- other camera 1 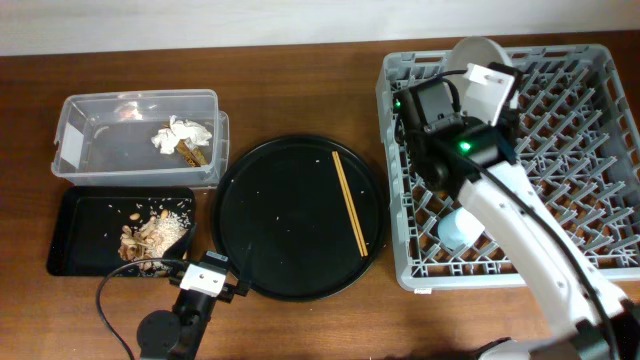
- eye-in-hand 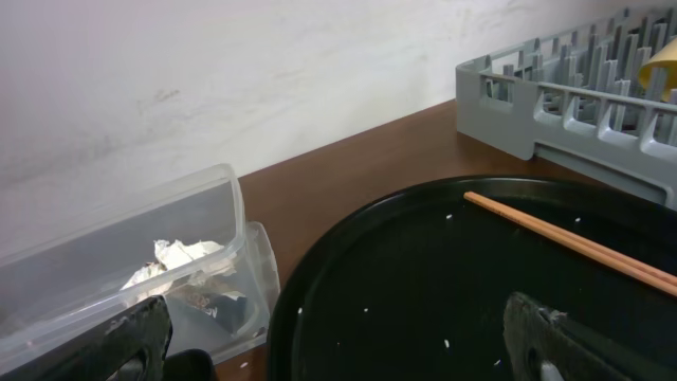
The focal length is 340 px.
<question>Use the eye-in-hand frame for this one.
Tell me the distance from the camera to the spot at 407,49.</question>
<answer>63.1 cm</answer>
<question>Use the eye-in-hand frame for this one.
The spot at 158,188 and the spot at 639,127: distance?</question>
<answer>64.8 cm</answer>
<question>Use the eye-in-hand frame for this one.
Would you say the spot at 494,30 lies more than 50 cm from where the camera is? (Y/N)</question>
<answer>Y</answer>
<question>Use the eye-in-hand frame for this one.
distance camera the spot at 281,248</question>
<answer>41.9 cm</answer>
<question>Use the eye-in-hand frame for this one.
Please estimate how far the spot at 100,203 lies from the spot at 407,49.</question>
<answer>59.5 cm</answer>
